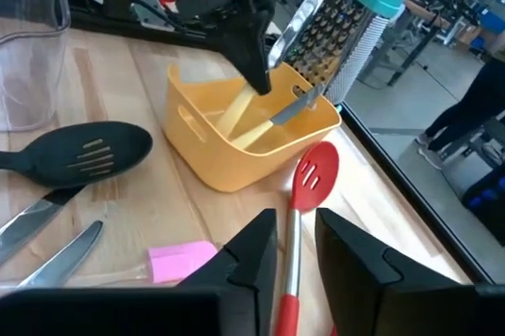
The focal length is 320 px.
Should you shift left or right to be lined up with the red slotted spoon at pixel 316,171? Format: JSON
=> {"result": "right"}
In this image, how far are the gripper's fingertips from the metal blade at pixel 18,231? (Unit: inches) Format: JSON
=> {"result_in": 9.1}
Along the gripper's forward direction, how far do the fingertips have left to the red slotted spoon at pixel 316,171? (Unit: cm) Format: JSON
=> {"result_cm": 28.4}
